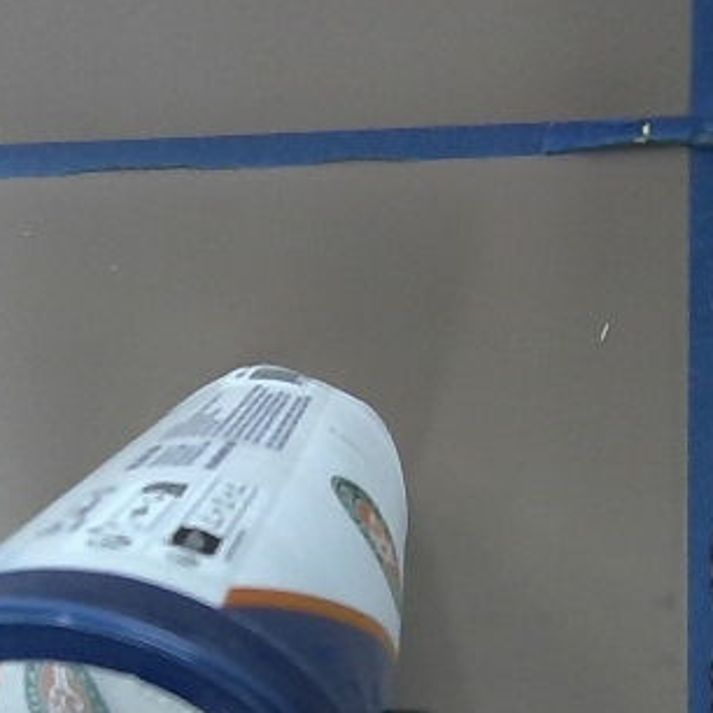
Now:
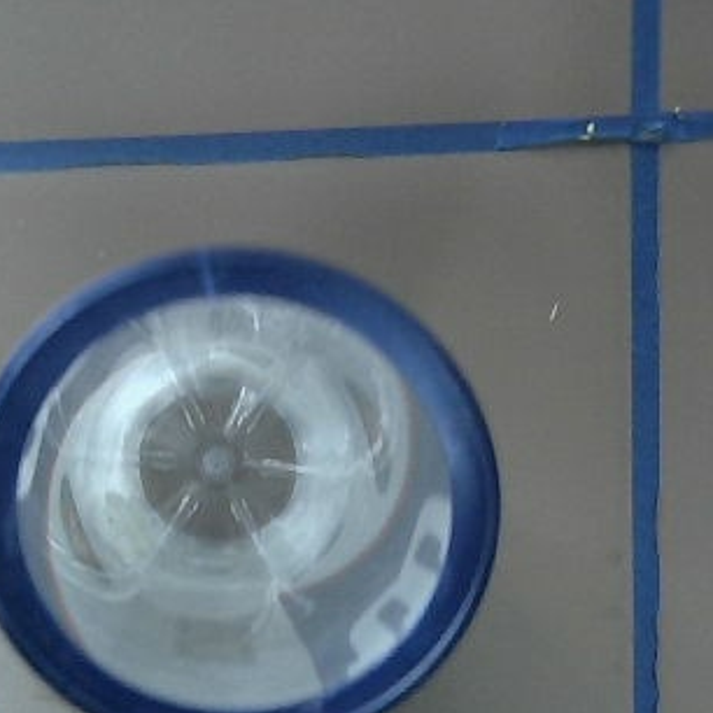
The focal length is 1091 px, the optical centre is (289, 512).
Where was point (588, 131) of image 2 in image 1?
[643, 133]
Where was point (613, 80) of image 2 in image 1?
[671, 78]
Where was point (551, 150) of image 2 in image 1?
[603, 155]
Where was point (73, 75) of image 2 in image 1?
[82, 73]
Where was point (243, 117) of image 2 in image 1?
[268, 119]
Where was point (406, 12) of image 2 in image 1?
[446, 5]
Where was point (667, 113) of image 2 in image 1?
out of view
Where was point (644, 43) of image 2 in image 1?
[705, 38]
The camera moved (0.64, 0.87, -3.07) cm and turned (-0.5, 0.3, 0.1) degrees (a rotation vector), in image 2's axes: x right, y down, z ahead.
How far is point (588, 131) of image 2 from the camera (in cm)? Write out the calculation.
Match in image 1: (643, 133)
Lens distortion: small
Corrected for the turn = (643, 133) rotated by (0.5, -0.3, -0.1) degrees = (637, 122)
Parallax in x = 637 - 588 = 49 px
Pixels from centre = 637 - 289 = 348 px
Depth = (focal length · move right - pixels from centre · move ahead) / parallax = (1091 · 0.64 - 348 · (-3.07)) / 49 = (698.24 - (-1068.36)) / 49 = 1766.6 / 49 = 36.1 cm
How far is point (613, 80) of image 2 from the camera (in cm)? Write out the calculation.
Match in image 1: (671, 78)
Lens distortion: small
Corrected for the turn = (671, 78) rotated by (0.5, -0.3, -0.1) degrees = (665, 67)
Parallax in x = 665 - 613 = 52 px
Pixels from centre = 665 - 289 = 376 px
Depth = (focal length · move right - pixels from centre · move ahead) / parallax = (1091 · 0.64 - 376 · (-3.07)) / 52 = (698.24 - (-1154.32)) / 52 = 1852.56 / 52 = 35.6 cm
